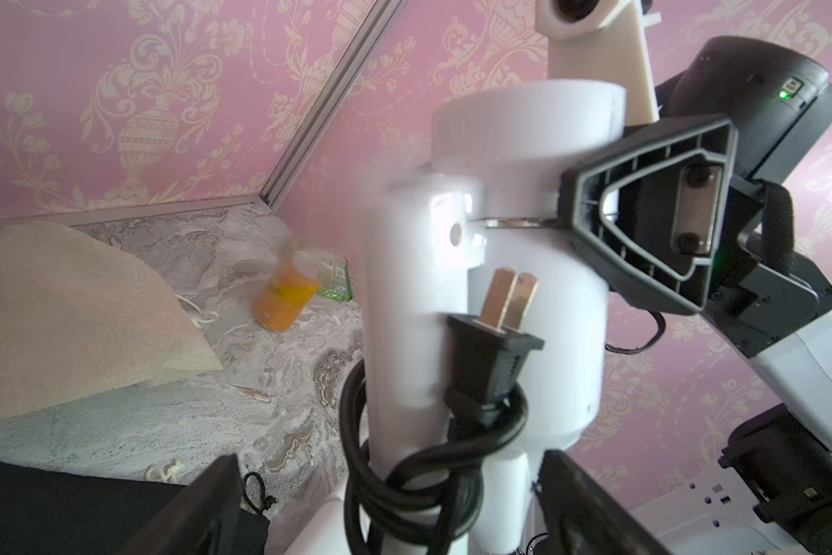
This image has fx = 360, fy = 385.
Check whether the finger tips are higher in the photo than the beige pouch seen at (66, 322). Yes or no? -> No.
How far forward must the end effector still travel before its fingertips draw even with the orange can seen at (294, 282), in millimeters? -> Along where the gripper points, the separation between its tips and the orange can seen at (294, 282) is 381 millimeters.
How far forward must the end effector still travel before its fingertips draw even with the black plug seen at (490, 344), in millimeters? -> Along where the gripper points, the separation between its tips and the black plug seen at (490, 344) is 8 millimeters.
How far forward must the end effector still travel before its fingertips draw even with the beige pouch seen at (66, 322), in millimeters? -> Along where the gripper points, the separation between its tips and the beige pouch seen at (66, 322) is 207 millimeters.
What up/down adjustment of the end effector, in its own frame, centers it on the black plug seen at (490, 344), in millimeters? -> For the arm to point straight at the black plug seen at (490, 344), its up/down shift in gripper coordinates is 32 millimeters up.
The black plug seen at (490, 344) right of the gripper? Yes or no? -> yes
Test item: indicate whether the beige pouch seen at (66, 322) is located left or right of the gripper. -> Horizontally, the beige pouch seen at (66, 322) is offset from the gripper to the left.
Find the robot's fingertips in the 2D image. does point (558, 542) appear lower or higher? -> In the 2D image, point (558, 542) appears lower than the robot's fingertips.
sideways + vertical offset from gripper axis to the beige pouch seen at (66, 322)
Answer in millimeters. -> Aligning the claw with the beige pouch seen at (66, 322) in the gripper frame takes 295 millimeters to the left and 103 millimeters down.
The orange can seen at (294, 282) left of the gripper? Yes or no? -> yes
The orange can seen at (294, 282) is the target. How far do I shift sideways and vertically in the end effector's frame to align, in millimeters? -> In the gripper frame, pointing the fingers straight at the orange can seen at (294, 282) calls for a shift of 136 millimeters to the left and 162 millimeters down.
